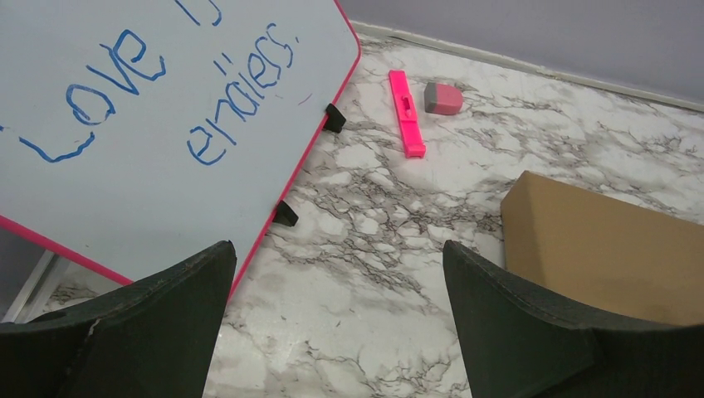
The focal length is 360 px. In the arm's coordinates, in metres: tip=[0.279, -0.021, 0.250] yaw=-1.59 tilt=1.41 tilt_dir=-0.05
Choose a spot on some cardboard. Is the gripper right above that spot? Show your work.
Cardboard: pixel (612, 253)
Where the gripper would land: (309, 345)
Gap right in the image ~ 0.309 m
Gap up in the image ~ 0.083 m
Image right, in the arm's axes = (cos(yaw), sin(yaw)) = (cos(-1.59), sin(-1.59)) = (-0.019, -1.000)
Image up, in the arm's axes = (-sin(yaw), cos(yaw)) = (1.000, -0.019)
Move = gap right * image right + gap up * image up = 0.309 * (-0.019, -1.000) + 0.083 * (1.000, -0.019) = (0.077, -0.311) m
Goal = tip + move = (0.279, -0.021) + (0.077, -0.311) = (0.356, -0.332) m
Distance to move = sqrt(0.077**2 + (-0.311)**2) = 0.320 m
Lined up (within 0.02 m)? 0.320 >= 0.02, so no
